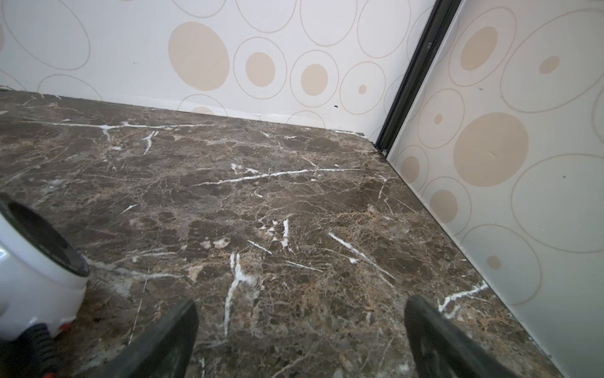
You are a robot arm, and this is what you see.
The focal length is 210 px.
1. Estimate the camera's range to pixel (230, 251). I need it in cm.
Roughly 21.9 centimeters.
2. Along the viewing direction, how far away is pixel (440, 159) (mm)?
Roughly 407 millimeters from the viewpoint.
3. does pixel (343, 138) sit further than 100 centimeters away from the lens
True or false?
false
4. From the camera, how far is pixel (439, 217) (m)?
I'd say 0.401 meters.
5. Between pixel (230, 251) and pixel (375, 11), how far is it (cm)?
Somewhere around 45.4 centimeters.
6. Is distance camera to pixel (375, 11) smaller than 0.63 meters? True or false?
true
